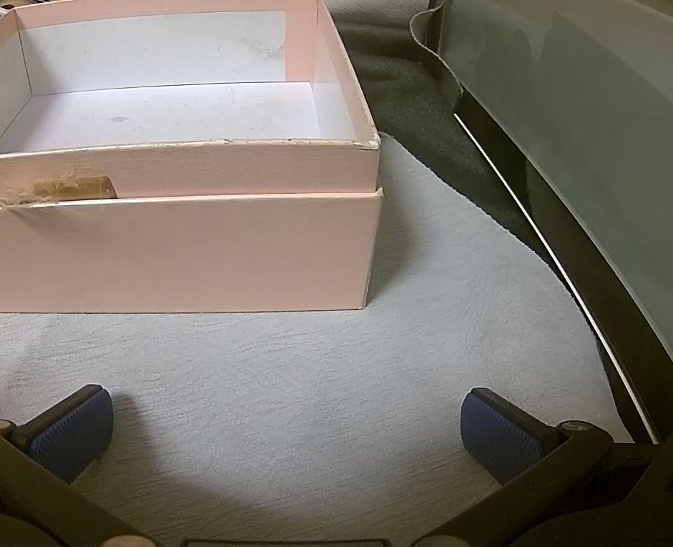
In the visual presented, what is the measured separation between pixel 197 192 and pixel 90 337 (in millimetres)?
67

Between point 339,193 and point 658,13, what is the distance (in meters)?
0.122

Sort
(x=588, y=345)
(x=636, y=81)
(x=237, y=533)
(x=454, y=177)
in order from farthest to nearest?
(x=454, y=177) → (x=588, y=345) → (x=636, y=81) → (x=237, y=533)

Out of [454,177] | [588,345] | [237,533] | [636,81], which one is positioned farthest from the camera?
[454,177]

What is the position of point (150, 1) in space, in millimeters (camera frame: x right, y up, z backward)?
(-110, 166, -281)

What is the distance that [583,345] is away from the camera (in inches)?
6.99

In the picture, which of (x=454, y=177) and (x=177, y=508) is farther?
(x=454, y=177)

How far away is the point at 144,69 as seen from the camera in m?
0.309

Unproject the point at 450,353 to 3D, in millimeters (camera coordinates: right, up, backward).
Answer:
(39, -27, -178)

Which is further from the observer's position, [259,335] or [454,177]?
[454,177]

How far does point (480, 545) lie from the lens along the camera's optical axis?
5.9cm

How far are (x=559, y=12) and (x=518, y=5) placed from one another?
0.129 feet

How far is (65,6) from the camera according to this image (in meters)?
0.271

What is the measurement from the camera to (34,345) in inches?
6.53

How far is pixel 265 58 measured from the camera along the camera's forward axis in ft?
1.041

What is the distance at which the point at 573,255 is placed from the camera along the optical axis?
189mm

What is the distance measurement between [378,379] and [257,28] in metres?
0.237

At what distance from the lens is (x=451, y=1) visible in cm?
30.5

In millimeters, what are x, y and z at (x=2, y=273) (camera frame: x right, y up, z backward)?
(-117, 0, -162)

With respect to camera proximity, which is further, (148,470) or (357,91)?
(357,91)

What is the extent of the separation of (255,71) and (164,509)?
0.273 meters

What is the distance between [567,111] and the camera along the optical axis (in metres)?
0.192

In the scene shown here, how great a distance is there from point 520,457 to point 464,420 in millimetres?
42
